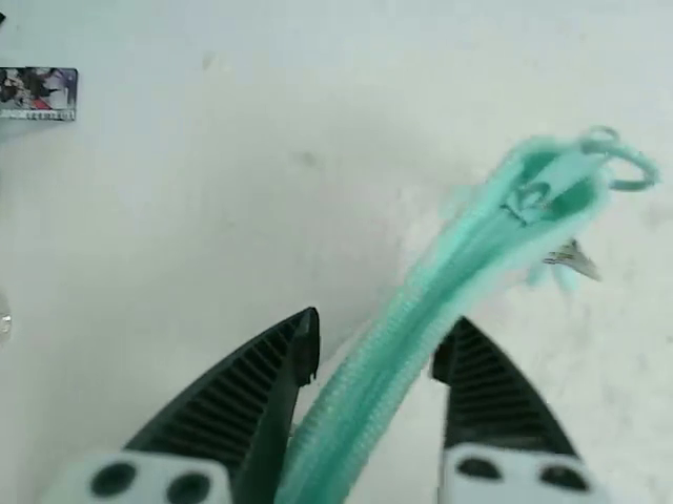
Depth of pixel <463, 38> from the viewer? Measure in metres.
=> About 0.333 m.
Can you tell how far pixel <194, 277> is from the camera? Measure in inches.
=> Somewhere near 14.1 in.
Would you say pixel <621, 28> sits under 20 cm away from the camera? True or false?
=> False.
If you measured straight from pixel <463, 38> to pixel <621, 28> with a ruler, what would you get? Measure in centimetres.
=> Close to 10.0 cm.
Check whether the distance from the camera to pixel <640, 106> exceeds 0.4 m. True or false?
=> False.
